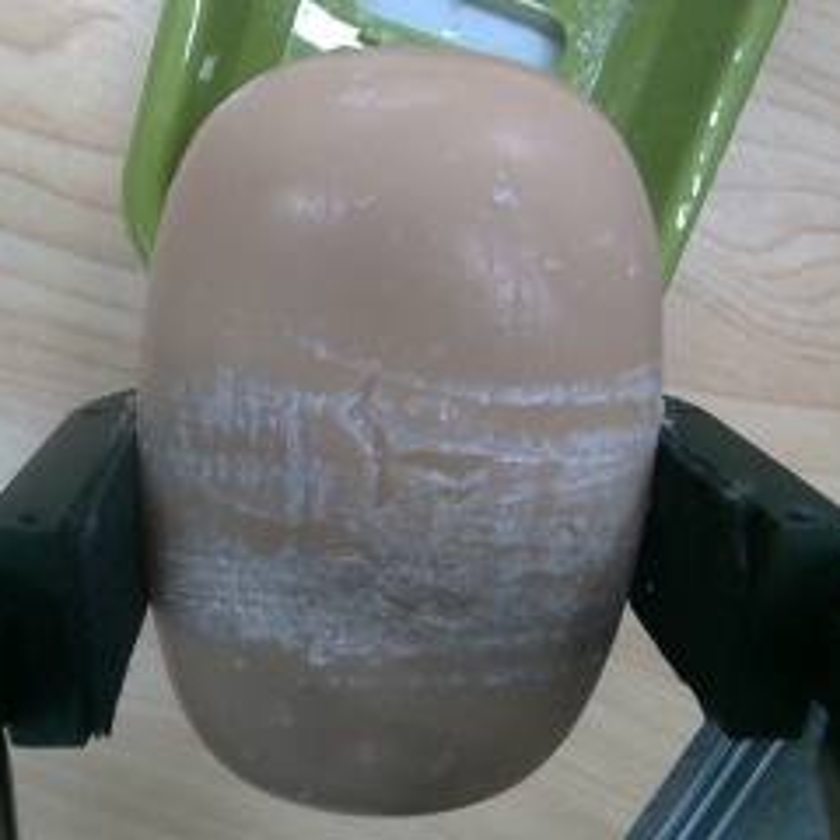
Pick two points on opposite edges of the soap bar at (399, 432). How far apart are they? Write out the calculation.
True span ≈ 5.4 cm
Edge pixels: (138, 432), (656, 432)
Span in pixels = 656 - 138 = 518 px
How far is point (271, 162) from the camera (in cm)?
6.7
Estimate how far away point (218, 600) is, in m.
0.078
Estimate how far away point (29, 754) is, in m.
0.191
